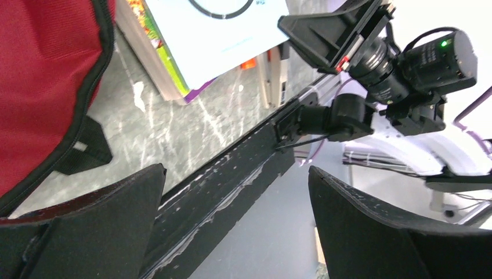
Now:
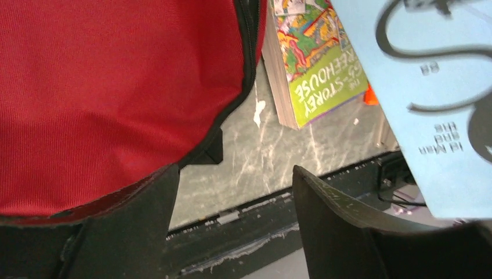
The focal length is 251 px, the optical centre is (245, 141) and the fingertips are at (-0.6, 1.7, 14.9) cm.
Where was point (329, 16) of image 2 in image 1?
out of view
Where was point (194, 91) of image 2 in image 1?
[35, 66]
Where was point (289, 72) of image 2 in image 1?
[153, 38]
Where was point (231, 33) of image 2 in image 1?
out of view
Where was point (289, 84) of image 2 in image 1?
[157, 50]
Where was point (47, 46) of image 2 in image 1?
out of view
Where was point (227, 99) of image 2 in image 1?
[86, 63]
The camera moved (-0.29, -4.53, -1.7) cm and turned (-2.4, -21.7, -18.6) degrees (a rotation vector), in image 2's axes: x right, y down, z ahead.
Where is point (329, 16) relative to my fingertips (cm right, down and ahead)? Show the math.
Same point in image 1: out of view, so can't triangulate
Depth by eye ≈ 26.6 cm
Right of the camera = (x - centre x) · depth / focal length = (329 - 245) · 26.6 / 251 = 8.9 cm
Down from the camera = (y - centre y) · depth / focal length = (16 - 141) · 26.6 / 251 = -13.2 cm
From the fingertips = (right, down, depth) - fingertips = (8.9, -13.2, 26.6) - (-0.6, 1.7, 14.9) = (9.5, -14.9, 11.7) cm
Between the fingers? no
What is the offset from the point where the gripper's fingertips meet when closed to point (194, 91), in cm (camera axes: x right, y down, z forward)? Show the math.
Same point in image 1: (35, 66)
Lens distortion: small
Without the rotation = (35, 66) rotated by (2.4, 21.7, 18.6) degrees = (187, 30)
Shift in y = 30 - 91 = -61 px
Pixels from centre = 30 - 141 = -111 px
Depth = (focal length · move down - pixels from centre · move ahead) / shift = (251 · (-4.53) - (-111) · (-1.7)) / (-61) = (-1137.03 - 188.7) / (-61) = -1325.73 / (-61) = 21.7 cm
Right of the camera = (x - centre x) · depth / focal length = (194 - 245) · 21.7 / 251 = -4.4 cm
Down from the camera = (y - centre y) · depth / focal length = (91 - 141) · 21.7 / 251 = -4.3 cm
From the fingertips = (right, down, depth) - fingertips = (-4.4, -4.3, 21.7) - (-0.6, 1.7, 14.9) = (-3.8, -6.0, 6.8) cm
Between the fingers? no
